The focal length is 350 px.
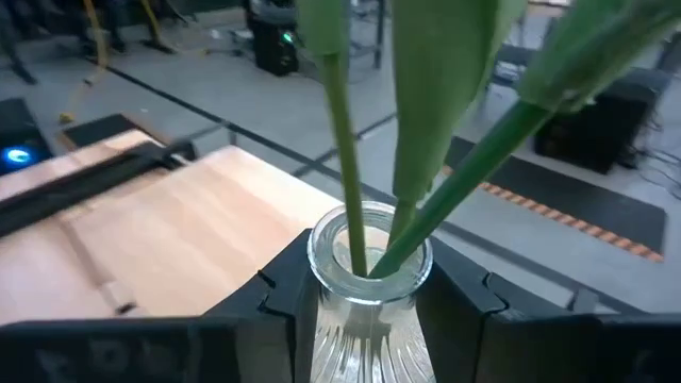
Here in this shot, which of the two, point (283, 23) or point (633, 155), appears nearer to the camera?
point (633, 155)

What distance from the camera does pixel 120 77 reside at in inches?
127.71

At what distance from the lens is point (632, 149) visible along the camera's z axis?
2.26m

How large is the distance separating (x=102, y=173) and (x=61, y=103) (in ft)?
9.57

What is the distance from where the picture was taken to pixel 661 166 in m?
2.21

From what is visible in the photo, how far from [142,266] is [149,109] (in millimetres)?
2880

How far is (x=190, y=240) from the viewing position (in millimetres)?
312

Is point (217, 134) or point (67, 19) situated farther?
point (67, 19)

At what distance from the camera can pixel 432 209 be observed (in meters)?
0.07

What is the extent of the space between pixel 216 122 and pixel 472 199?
1.87 meters

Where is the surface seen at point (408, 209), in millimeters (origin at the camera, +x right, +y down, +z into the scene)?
(16, 5, 80)

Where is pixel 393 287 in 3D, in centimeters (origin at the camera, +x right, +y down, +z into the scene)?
(1.3, 2.4, 8.2)

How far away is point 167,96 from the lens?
2.96 metres

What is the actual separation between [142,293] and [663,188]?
2.71 meters

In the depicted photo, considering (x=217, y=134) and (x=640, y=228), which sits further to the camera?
(x=217, y=134)

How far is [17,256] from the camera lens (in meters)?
0.48

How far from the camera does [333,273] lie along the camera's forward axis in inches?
3.35

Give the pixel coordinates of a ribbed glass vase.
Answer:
(366, 309)
